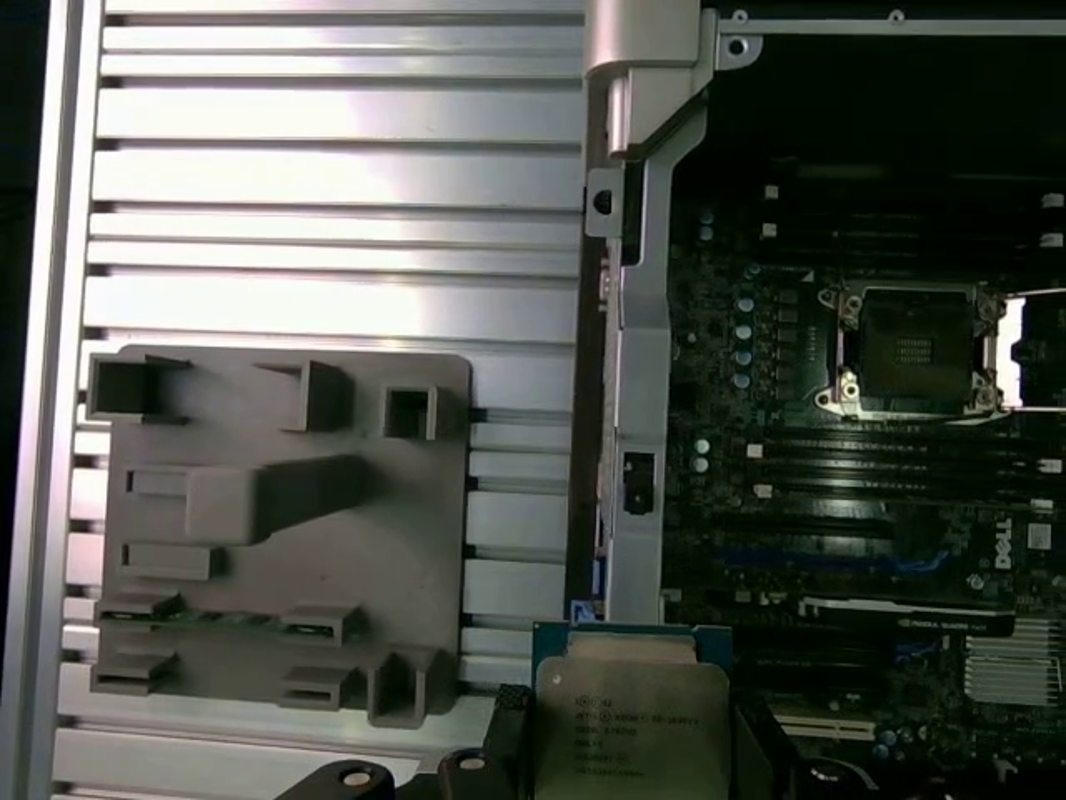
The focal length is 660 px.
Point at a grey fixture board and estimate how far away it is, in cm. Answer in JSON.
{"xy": [287, 484], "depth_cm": 27.8}
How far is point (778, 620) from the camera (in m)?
0.35
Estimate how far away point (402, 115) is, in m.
0.39
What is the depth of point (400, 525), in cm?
37.9
